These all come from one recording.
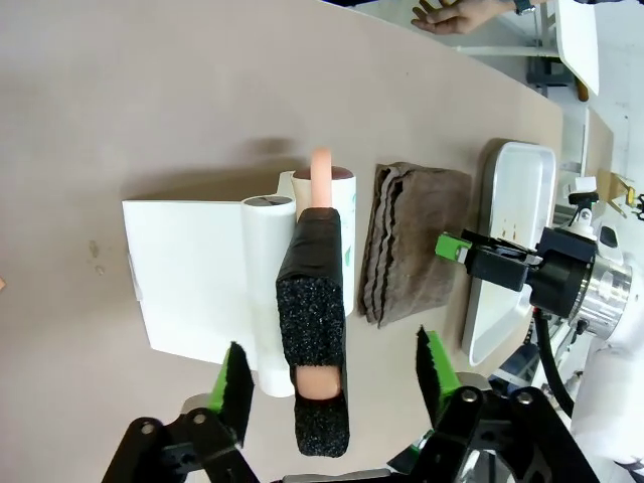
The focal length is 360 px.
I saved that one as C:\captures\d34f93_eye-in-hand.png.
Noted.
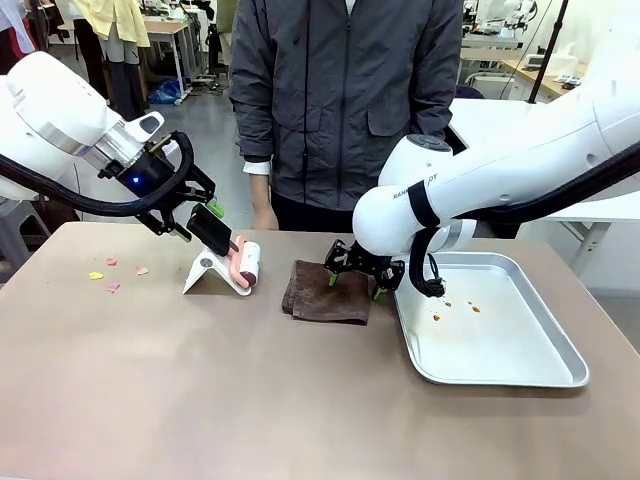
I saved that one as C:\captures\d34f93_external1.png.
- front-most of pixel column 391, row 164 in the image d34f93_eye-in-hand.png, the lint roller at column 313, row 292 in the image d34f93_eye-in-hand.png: The lint roller at column 313, row 292 in the image d34f93_eye-in-hand.png.
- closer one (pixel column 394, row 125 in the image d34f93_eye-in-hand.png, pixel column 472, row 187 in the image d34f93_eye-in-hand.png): Pixel column 394, row 125 in the image d34f93_eye-in-hand.png.
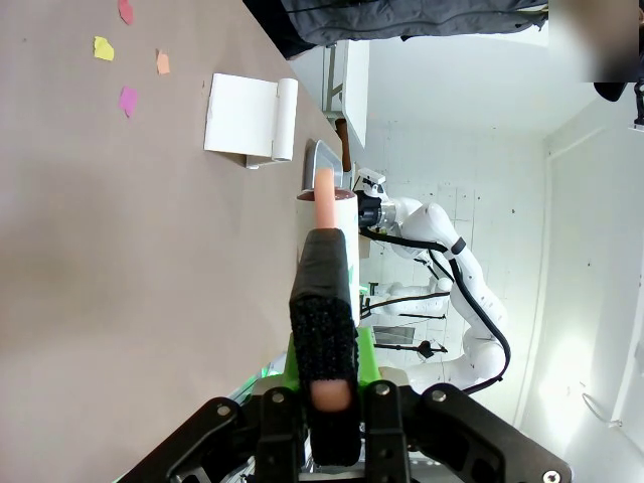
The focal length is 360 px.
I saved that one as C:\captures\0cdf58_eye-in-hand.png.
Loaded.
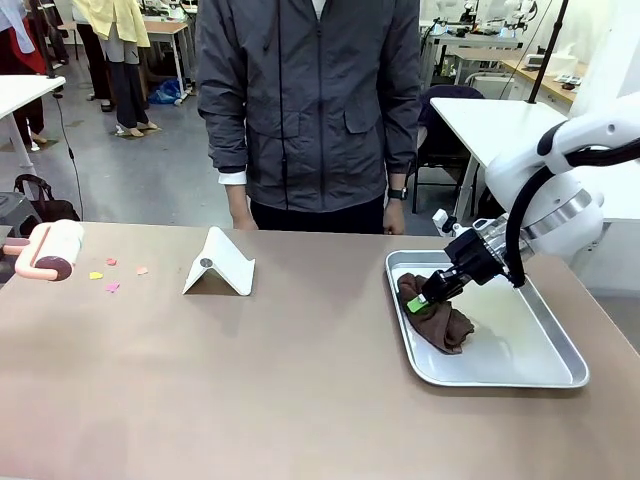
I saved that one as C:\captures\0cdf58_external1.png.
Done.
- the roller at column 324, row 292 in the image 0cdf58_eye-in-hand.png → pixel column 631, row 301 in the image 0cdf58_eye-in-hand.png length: 258.6cm.
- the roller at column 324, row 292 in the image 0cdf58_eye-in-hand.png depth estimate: 10.3cm.
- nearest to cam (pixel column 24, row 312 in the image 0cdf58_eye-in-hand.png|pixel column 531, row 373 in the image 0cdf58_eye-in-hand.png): Pixel column 24, row 312 in the image 0cdf58_eye-in-hand.png.
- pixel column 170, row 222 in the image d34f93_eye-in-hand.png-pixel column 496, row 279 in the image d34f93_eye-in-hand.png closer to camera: Pixel column 170, row 222 in the image d34f93_eye-in-hand.png.
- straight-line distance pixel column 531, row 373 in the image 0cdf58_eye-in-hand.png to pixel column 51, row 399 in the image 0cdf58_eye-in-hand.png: 425.5cm.
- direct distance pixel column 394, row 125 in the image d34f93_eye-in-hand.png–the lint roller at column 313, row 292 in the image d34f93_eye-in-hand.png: 26.7cm.
